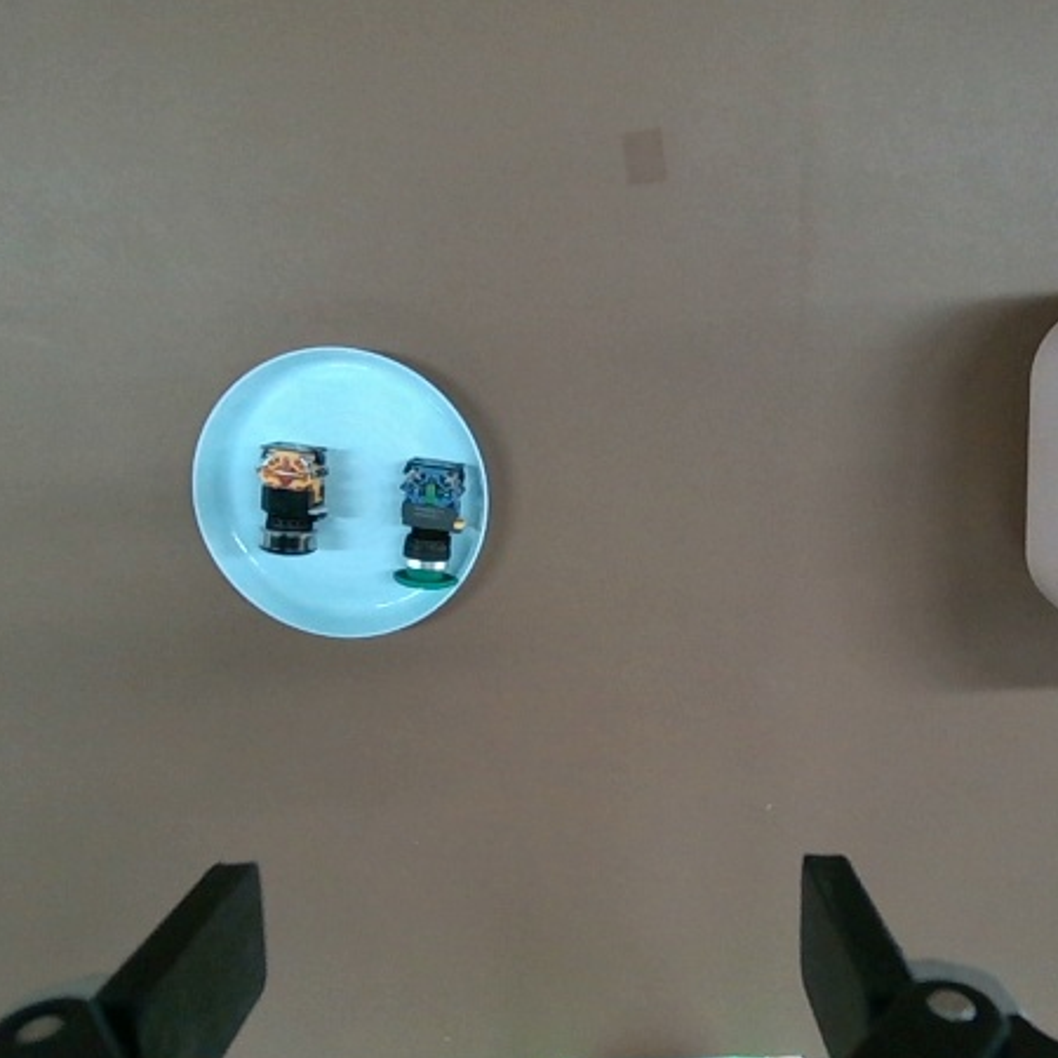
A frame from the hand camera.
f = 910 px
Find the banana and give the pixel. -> This image doesn't seem to have a banana in it.
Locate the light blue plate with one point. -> (342, 607)
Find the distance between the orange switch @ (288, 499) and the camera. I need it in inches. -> 21.8 inches.
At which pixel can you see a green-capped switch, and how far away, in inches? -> (433, 520), 21.9 inches
